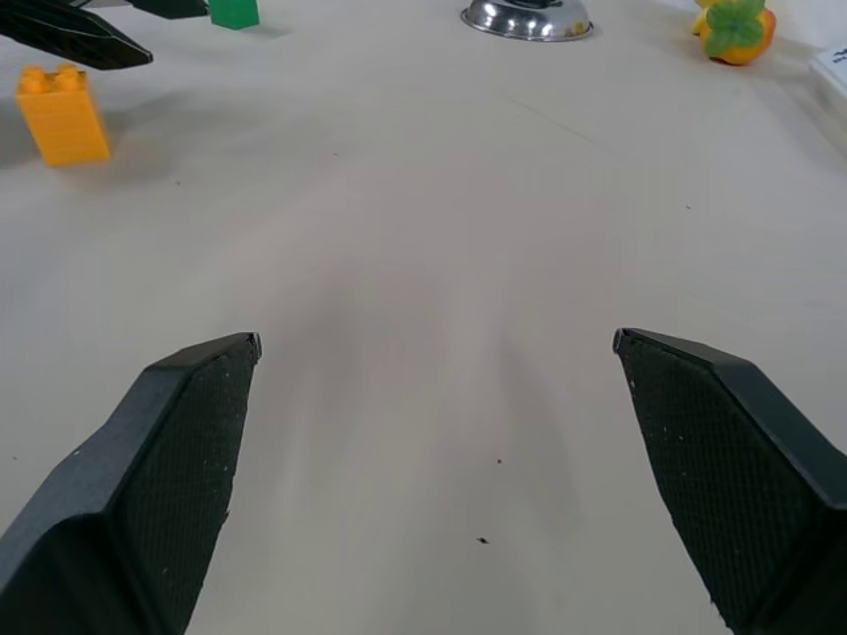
Question: is the orange-yellow cube @ x=57, y=105 thinner than 0.08 metres across
(Y/N)
Answer: Y

Question: Tell me the distance between the camera and the orange-yellow cube @ x=57, y=105. Measure in meters.
Answer: 0.254 metres

